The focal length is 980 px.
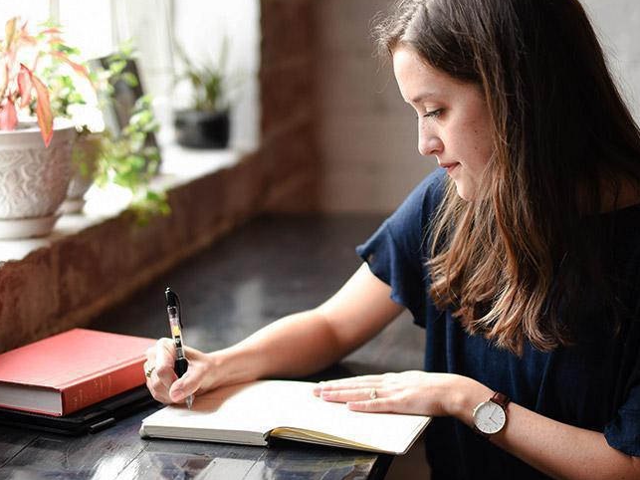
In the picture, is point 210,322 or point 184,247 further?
point 184,247

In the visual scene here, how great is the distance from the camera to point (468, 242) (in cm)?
155

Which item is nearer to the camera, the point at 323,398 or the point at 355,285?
the point at 323,398

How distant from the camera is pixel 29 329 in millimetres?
1689

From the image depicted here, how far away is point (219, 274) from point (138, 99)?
475 millimetres

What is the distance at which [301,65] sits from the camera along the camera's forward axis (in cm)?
350

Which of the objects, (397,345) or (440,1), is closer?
(440,1)

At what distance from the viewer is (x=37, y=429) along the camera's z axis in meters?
1.36

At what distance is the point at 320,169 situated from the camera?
12.2ft

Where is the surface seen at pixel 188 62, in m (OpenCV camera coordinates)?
(-0.39, -0.52, 2.89)

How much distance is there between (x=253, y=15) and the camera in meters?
3.02

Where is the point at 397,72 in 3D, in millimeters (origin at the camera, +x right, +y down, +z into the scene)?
(110, -239, 1399)

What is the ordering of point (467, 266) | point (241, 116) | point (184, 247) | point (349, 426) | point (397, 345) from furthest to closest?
1. point (241, 116)
2. point (184, 247)
3. point (397, 345)
4. point (467, 266)
5. point (349, 426)

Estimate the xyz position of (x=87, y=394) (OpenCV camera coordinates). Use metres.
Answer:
(-0.33, 0.22, 1.38)

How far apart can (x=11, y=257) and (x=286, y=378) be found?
0.50 meters

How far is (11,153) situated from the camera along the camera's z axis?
1.61 meters

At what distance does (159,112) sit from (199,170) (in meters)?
0.35

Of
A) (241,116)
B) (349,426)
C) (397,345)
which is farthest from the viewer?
(241,116)

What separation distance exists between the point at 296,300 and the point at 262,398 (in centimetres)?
68

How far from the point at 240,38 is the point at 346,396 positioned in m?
1.85

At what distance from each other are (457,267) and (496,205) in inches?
8.5

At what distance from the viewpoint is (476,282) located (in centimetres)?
152

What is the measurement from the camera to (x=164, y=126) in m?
2.94
